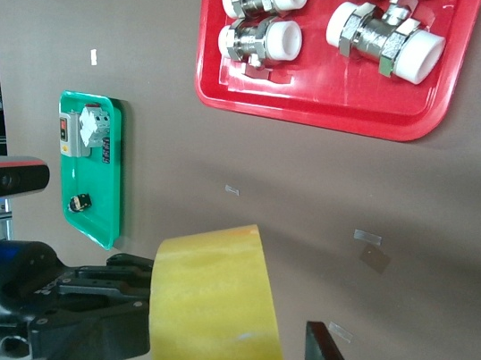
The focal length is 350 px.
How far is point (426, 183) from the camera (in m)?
0.34
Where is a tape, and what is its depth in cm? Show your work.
Location: (215, 308)
Endpoints: (150, 333), (276, 319)
Size in the image = √((276 − 150)² + (333 − 319)²) = 127 px
Real size ≈ 5.7 cm
Depth = focal length × real size / size in the image = 350 × 5.7 / 127 = 15.7 cm
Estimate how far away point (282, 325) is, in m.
0.50
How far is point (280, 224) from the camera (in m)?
0.47
